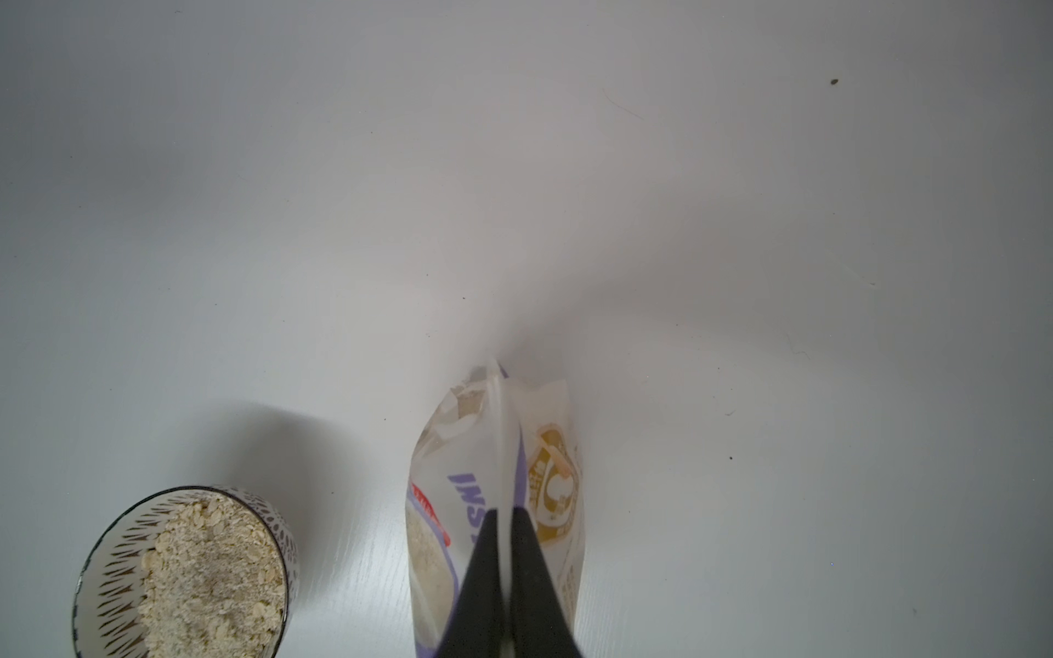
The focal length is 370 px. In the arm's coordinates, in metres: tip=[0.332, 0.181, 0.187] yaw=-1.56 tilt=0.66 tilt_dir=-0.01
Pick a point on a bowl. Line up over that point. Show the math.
Bowl: pixel (107, 627)
Going straight down, the gripper lands at: (507, 448)
Gap right in the image ≈ -0.225 m
Gap up in the image ≈ -0.090 m
Image right, in the arm's axes = (cos(yaw), sin(yaw)) = (cos(-1.56), sin(-1.56)) = (0.011, -1.000)
Image up, in the arm's axes = (-sin(yaw), cos(yaw)) = (1.000, 0.011)
Move = gap right × image right + gap up × image up = -0.225 × (0.011, -1.000) + (-0.090) × (1.000, 0.011) = (-0.092, 0.224) m
New position = tip + move = (0.332, 0.181) + (-0.092, 0.224) = (0.240, 0.405) m
Distance to move = √((-0.092)² + 0.224²) = 0.242 m
Lined up to begin with (within 0.02 m)? 0.242 ≥ 0.02, so no
